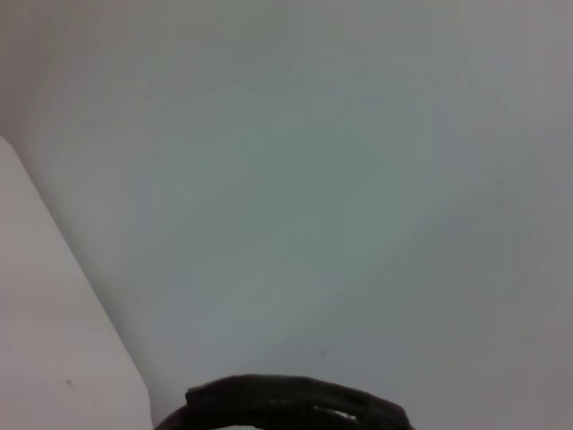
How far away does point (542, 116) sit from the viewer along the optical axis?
434 millimetres

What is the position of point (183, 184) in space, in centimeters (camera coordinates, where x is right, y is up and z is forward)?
(-11.3, 3.2, 56.2)

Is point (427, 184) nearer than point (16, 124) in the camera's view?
Yes

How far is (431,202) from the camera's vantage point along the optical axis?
0.454 metres

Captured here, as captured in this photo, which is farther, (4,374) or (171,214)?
(171,214)

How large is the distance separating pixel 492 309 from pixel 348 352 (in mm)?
120

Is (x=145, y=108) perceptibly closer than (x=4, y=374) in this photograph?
No

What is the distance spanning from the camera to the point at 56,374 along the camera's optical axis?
421mm

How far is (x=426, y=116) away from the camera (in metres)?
0.472

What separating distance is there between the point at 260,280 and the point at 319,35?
24.5 cm

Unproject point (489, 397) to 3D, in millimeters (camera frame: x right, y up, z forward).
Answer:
(146, -134, 405)

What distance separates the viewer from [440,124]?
1.527 feet

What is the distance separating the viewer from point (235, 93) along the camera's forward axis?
56.0 cm

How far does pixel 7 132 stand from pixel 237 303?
410mm

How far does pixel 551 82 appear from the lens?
17.19 inches

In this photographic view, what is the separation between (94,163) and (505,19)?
44.8 cm

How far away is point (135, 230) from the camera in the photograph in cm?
57.4
